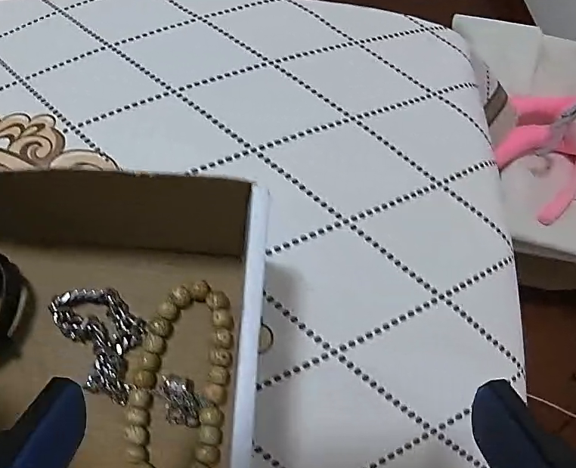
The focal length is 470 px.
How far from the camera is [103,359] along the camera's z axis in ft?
0.647

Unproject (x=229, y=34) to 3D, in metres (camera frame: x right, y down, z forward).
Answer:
(-0.038, -0.133, 0.289)

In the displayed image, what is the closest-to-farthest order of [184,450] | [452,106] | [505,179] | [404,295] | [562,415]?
[184,450] < [404,295] < [452,106] < [505,179] < [562,415]

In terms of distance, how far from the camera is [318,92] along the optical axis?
0.907 ft

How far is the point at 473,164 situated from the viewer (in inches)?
10.55

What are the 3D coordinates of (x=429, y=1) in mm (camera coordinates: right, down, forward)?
(358, -587, 1034)

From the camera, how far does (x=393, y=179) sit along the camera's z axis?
25.8cm

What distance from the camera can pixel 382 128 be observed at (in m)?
0.271

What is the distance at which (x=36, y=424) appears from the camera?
0.077 metres

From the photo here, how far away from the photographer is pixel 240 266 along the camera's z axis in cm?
22.4

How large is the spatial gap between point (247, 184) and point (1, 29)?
0.867ft

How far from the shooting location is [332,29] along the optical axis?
0.990 feet

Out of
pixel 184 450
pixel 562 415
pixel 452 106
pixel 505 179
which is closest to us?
pixel 184 450

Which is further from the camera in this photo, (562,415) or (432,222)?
(562,415)

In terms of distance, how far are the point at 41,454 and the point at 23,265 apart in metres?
0.163

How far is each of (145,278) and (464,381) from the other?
0.166 m

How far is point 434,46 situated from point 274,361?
24.5cm

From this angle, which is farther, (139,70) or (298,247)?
(139,70)

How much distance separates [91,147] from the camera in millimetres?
244

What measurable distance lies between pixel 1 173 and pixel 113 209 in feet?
0.164

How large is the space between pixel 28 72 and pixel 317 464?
0.290 meters

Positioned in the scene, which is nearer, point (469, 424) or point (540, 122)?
point (469, 424)

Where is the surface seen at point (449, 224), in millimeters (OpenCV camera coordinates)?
(90, -5, 250)
